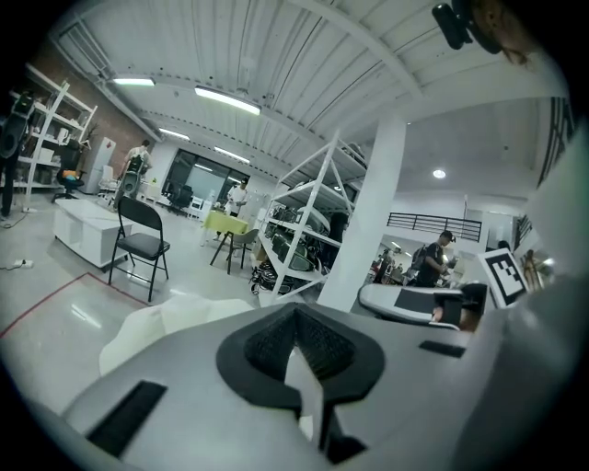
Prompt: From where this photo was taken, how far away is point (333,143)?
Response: 1.1 metres.

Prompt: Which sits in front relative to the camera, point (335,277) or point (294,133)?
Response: Point (335,277).

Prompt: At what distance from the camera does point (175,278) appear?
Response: 1.3 metres.

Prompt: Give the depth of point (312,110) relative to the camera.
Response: 1.9 metres.

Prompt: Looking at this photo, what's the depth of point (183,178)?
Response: 4.3 metres.

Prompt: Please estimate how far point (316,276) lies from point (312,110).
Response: 2.6 metres.

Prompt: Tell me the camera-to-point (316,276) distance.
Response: 1.5 metres.

